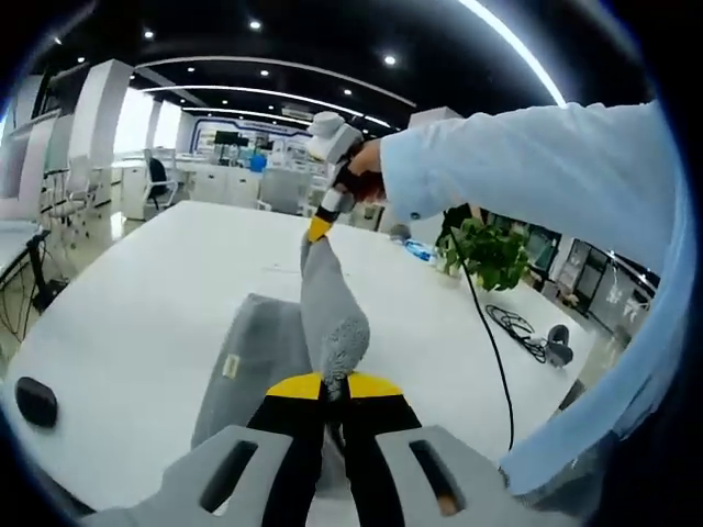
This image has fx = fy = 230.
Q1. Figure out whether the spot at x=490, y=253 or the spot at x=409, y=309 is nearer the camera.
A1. the spot at x=409, y=309

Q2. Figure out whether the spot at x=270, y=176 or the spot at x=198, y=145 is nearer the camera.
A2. the spot at x=270, y=176

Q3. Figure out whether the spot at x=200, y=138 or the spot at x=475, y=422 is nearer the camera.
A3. the spot at x=475, y=422

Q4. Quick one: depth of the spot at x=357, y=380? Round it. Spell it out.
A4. nine centimetres

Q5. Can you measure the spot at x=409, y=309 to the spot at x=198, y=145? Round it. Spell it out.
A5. seven hundred eighty-eight centimetres

